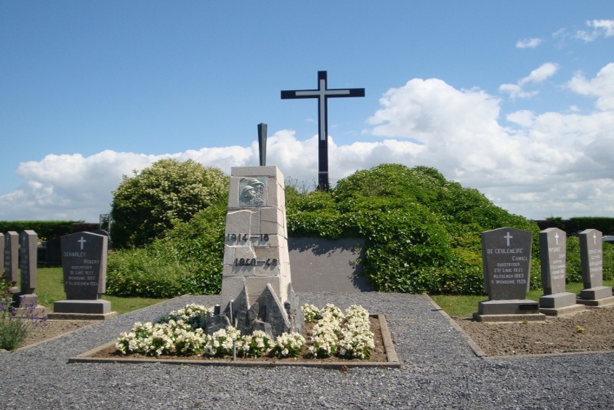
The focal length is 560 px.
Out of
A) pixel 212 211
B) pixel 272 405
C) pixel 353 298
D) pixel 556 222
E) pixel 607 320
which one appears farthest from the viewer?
pixel 556 222

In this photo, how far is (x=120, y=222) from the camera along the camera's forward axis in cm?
2129

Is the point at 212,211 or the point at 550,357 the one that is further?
the point at 212,211

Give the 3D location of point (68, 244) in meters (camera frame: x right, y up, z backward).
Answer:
(-4.48, -0.75, -10.66)

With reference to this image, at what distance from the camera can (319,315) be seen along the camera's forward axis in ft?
30.2

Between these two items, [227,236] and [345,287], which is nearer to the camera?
[227,236]

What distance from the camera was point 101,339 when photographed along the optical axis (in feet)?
26.0

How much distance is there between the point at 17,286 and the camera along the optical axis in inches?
506

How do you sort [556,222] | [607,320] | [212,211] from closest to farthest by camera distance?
[607,320]
[212,211]
[556,222]

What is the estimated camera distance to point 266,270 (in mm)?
7467

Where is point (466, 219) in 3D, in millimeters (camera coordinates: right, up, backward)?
(5026, -446, -17551)

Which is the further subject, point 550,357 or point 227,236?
point 227,236

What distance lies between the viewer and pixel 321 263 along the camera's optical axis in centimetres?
1399

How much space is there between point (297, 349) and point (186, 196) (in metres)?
14.6

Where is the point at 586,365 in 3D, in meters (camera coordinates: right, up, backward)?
(2.92, -1.67, -5.77)

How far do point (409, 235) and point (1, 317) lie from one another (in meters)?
9.26

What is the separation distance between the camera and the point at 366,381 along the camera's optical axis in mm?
5402

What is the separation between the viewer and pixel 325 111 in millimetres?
19843

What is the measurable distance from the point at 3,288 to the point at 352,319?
724 cm

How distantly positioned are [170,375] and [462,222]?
44.2 ft

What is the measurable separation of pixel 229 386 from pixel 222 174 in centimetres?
1790

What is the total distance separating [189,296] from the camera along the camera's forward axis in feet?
41.7

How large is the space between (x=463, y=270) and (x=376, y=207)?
3231mm
